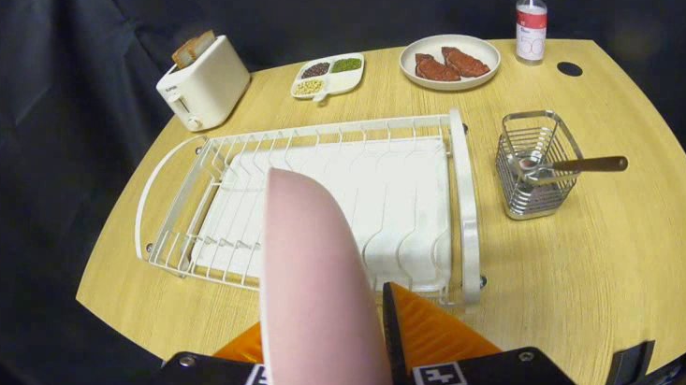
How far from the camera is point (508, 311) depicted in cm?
26.2

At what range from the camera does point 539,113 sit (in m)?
0.28

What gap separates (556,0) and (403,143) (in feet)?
1.89

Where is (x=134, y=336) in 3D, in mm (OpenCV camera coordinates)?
(-346, 288, 363)

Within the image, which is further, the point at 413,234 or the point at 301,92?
the point at 301,92

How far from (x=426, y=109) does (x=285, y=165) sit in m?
0.25

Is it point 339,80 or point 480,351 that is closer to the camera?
point 480,351

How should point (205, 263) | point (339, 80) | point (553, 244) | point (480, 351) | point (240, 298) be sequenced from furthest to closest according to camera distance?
point (339, 80), point (205, 263), point (240, 298), point (553, 244), point (480, 351)

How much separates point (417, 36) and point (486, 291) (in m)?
0.66

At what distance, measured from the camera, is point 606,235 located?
257 mm

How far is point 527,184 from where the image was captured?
0.867 ft

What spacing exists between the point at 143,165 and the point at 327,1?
639 millimetres

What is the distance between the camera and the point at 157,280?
1.371 feet

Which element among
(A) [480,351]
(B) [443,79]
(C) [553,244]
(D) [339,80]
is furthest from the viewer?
(D) [339,80]

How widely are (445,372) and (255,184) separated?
1.414 feet

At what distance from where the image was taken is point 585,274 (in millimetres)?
247

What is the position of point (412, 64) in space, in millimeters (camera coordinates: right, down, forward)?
(137, -291, 548)

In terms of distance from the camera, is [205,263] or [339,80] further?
[339,80]

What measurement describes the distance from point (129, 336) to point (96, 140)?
78.9cm

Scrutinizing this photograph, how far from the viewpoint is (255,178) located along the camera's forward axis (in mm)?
469

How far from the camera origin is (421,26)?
0.61 meters

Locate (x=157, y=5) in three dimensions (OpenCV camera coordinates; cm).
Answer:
(-59.1, -64.0, 64.1)

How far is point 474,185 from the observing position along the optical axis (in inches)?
14.31
